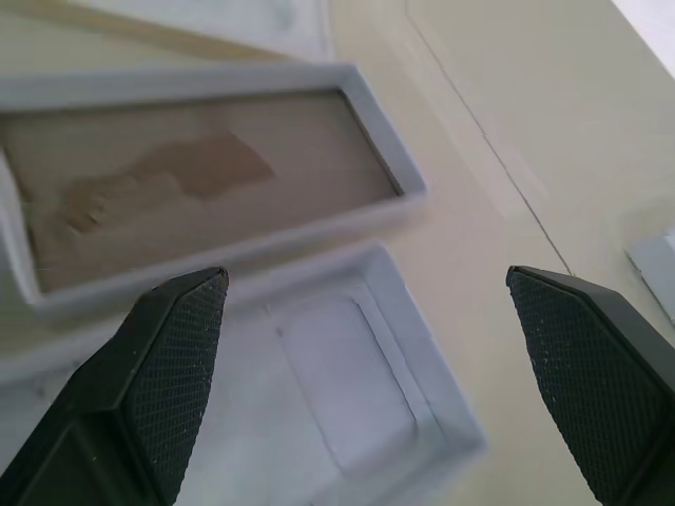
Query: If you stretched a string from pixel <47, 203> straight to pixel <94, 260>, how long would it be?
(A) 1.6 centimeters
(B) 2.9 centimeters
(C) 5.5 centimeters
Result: (B)
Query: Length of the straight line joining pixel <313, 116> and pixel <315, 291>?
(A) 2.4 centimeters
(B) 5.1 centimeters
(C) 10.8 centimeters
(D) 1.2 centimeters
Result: (C)
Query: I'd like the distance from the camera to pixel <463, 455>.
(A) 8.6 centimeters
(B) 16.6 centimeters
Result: (B)
